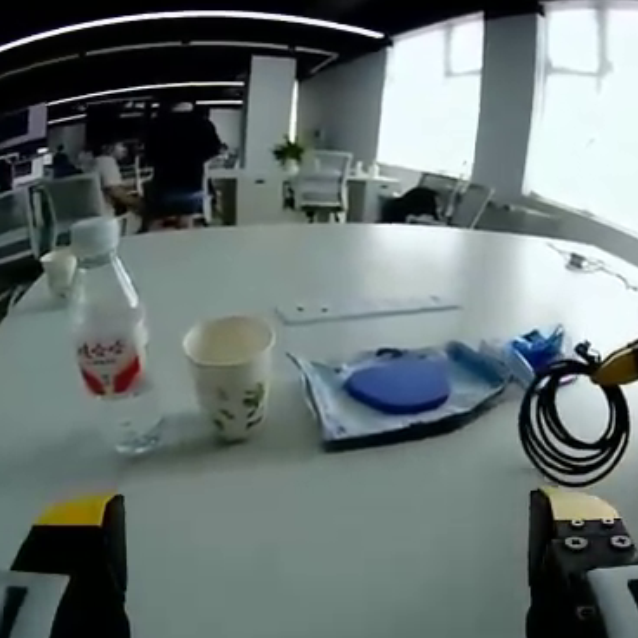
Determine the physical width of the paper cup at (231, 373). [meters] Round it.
0.06
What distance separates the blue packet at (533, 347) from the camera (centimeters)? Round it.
39
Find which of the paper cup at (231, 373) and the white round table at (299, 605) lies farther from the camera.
paper cup
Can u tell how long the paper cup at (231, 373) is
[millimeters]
101
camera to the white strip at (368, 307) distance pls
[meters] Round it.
0.53
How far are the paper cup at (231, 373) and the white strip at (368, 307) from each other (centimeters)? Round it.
32
